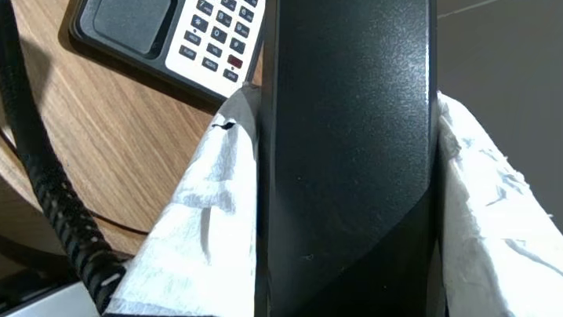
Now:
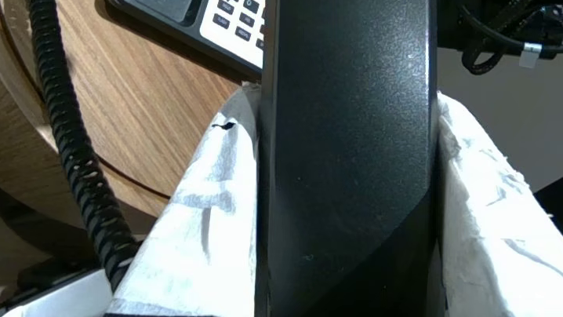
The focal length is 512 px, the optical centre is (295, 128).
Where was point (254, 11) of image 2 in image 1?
[222, 41]
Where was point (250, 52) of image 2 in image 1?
[216, 82]
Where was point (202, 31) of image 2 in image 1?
[168, 63]
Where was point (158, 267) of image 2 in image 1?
on the gripper
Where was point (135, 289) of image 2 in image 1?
on the gripper
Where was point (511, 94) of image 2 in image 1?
[488, 110]
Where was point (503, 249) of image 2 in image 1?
on the gripper
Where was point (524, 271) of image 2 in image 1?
on the gripper
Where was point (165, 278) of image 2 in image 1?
on the gripper
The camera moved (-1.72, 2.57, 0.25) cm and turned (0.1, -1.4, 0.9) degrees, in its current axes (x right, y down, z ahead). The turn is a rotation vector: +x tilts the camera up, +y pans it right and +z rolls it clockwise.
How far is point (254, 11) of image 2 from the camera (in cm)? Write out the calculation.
Same point in image 1: (222, 41)
Lens distortion: small
With the camera's turn undone = (222, 41) rotated by (-0.1, 1.4, -0.9) degrees = (233, 43)
Shift in y = 43 - 11 = 32 px
Pixels from centre = 43 - 128 = -85 px
Depth = (focal length * move down - pixels from centre * move ahead) / shift = (512 * 2.57 - (-85) * 0.25) / 32 = (1315.84 - (-21.25)) / 32 = 1337.09 / 32 = 41.8 cm
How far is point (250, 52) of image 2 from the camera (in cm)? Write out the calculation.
Same point in image 1: (216, 82)
Lens distortion: small
With the camera's turn undone = (216, 82) rotated by (-0.1, 1.4, -0.9) degrees = (228, 84)
Shift in y = 84 - 52 = 32 px
Pixels from centre = 84 - 128 = -44 px
Depth = (focal length * move down - pixels from centre * move ahead) / shift = (512 * 2.57 - (-44) * 0.25) / 32 = (1315.84 - (-11)) / 32 = 1326.84 / 32 = 41.5 cm
